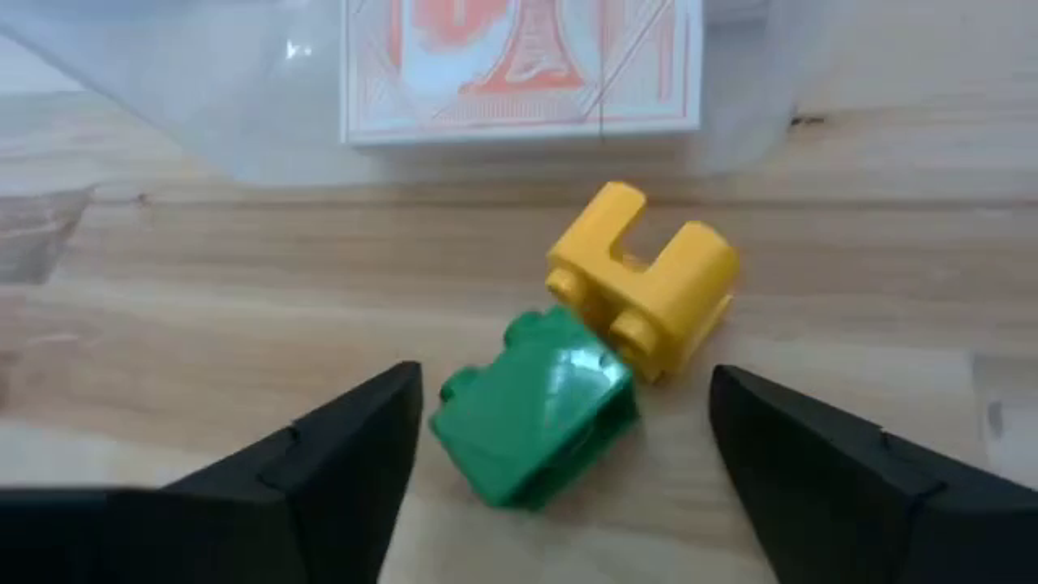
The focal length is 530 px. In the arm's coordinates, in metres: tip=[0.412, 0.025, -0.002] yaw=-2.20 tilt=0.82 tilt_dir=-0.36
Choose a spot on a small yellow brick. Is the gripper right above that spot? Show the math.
Small yellow brick: pixel (651, 284)
Going straight down, the gripper lands at: (569, 383)
Offset right in the image ≈ 0.019 m
Offset up in the image ≈ 0.011 m
Image right, in the arm's axes = (cos(yaw), sin(yaw)) = (cos(-2.20), sin(-2.20)) = (-0.589, -0.808)
Image up, in the arm's axes = (-sin(yaw), cos(yaw)) = (0.808, -0.589)
Move = offset right · image right + offset up · image up = 0.019 · (-0.589, -0.808) + 0.011 · (0.808, -0.589) = (-0.002, -0.022) m
New position = tip + move = (0.412, 0.025) + (-0.002, -0.022) = (0.410, 0.003) m
Length of the move = √((-0.002)² + (-0.022)²) = 0.022 m
Lined up (within 0.02 m)? 0.022 ≥ 0.02, so no
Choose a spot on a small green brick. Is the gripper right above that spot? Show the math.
Small green brick: pixel (536, 407)
Going straight down, the gripper lands at: (569, 383)
Offset right in the image ≈ -0.002 m
Offset up in the image ≈ -0.009 m
Image right, in the arm's axes = (cos(yaw), sin(yaw)) = (cos(-2.20), sin(-2.20)) = (-0.589, -0.808)
Image up, in the arm's axes = (-sin(yaw), cos(yaw)) = (0.808, -0.589)
Move = offset right · image right + offset up · image up = -0.002 · (-0.589, -0.808) + (-0.009) · (0.808, -0.589) = (-0.006, 0.007) m
New position = tip + move = (0.412, 0.025) + (-0.006, 0.007) = (0.406, 0.032) m
Length of the move = √((-0.006)² + 0.007²) = 0.009 m
Lined up (within 0.02 m)? 0.009 < 0.02, so yes
